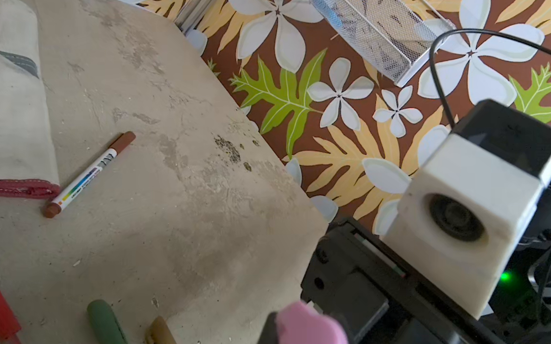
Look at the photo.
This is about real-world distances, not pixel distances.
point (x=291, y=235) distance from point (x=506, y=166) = 18.1 inches
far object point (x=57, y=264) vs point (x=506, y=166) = Point (x=57, y=264)
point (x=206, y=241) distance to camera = 15.3 inches
